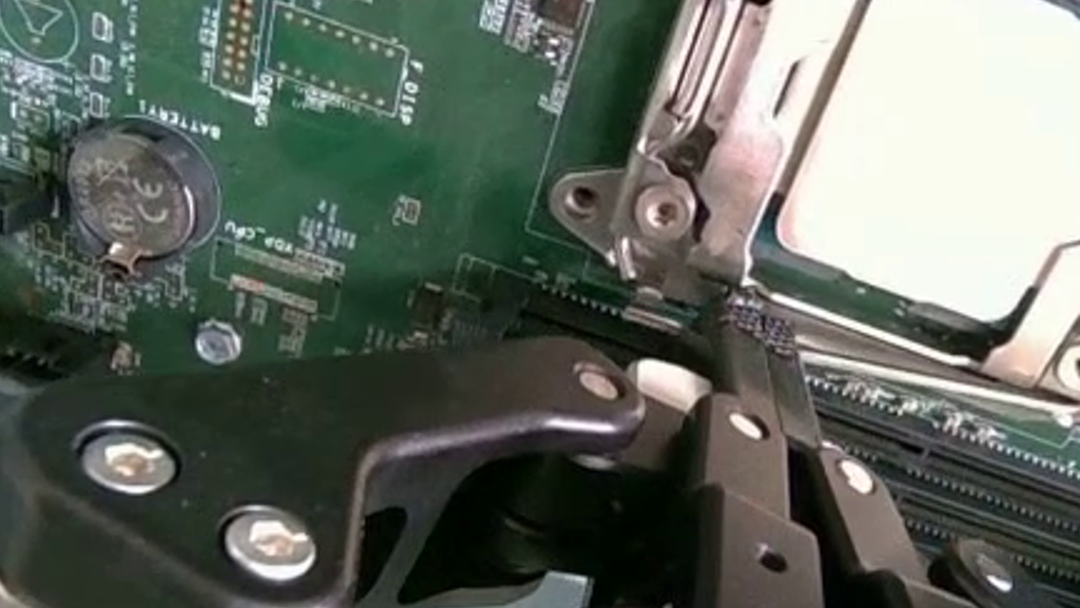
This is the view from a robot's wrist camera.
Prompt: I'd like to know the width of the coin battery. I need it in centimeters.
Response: 2.4 cm

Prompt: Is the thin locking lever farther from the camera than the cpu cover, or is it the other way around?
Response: The thin locking lever

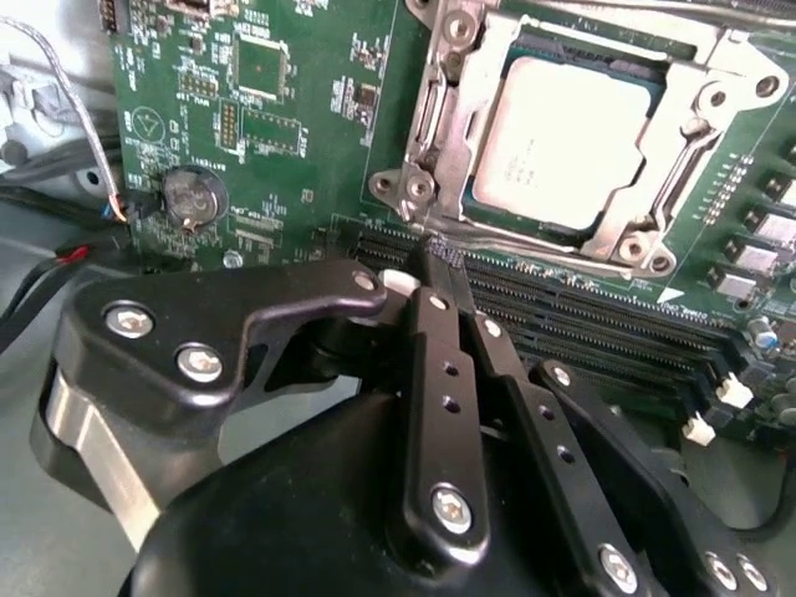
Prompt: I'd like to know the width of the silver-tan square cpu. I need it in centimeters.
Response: 4.4 cm

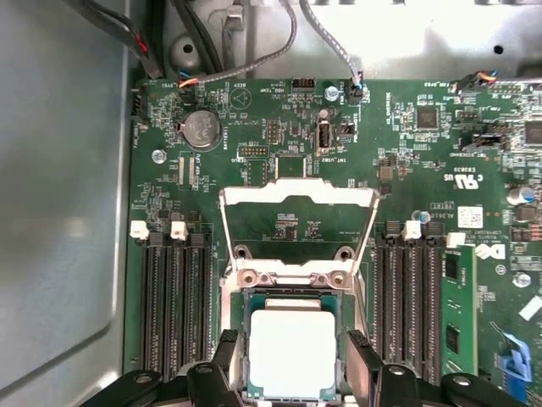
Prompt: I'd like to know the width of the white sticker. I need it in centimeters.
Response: 1.4 cm

